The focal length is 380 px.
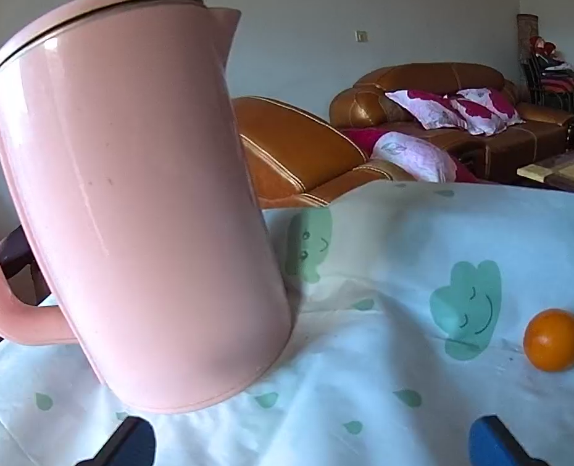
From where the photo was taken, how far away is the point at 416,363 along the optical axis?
0.594 ft

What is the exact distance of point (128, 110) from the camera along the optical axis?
0.472 ft

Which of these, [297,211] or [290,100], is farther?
[290,100]

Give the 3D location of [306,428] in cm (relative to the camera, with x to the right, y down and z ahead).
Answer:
(0.8, 9.0, 15.9)

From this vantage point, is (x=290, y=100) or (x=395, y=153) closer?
(x=395, y=153)

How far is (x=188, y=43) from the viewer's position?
0.508ft

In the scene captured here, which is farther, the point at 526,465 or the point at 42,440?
the point at 42,440

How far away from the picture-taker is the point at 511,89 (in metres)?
3.03

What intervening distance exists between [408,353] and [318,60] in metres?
2.56

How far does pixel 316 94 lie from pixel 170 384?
8.315 feet

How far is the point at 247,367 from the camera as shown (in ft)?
0.66

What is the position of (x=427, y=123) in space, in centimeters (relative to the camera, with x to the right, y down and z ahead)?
(80.8, -68.1, 208.0)

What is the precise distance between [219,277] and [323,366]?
0.239ft

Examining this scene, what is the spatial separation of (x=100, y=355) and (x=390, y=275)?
0.18 meters

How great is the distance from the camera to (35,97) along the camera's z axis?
0.13m

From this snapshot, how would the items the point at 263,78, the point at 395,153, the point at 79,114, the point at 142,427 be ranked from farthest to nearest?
1. the point at 263,78
2. the point at 395,153
3. the point at 79,114
4. the point at 142,427

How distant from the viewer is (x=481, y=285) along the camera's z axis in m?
0.20

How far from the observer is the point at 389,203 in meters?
0.25

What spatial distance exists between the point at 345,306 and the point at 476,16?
399.7 centimetres

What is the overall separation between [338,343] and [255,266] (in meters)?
0.06

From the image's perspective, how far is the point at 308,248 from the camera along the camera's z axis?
0.27 meters

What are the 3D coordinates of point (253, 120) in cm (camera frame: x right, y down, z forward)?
(-10.3, -35.2, 113.6)

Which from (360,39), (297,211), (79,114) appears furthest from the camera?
(360,39)
